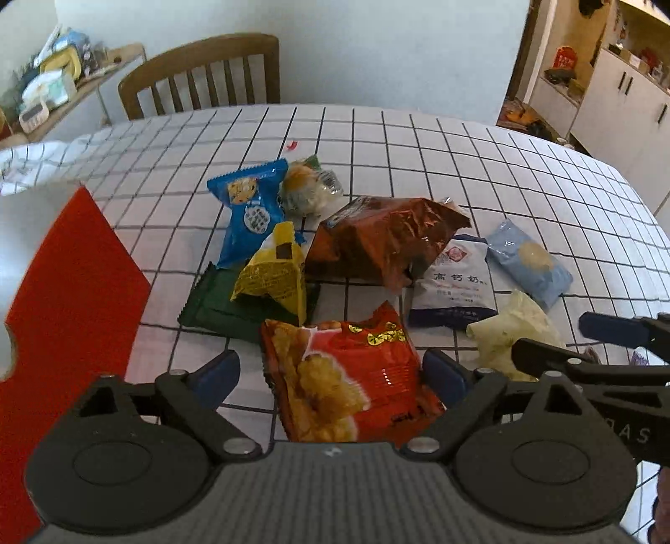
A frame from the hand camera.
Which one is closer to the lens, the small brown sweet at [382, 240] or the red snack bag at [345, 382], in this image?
red snack bag
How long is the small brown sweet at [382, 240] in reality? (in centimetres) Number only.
8.3
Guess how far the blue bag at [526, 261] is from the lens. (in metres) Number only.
0.220
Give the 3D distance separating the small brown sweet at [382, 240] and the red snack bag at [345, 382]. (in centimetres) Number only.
8.1
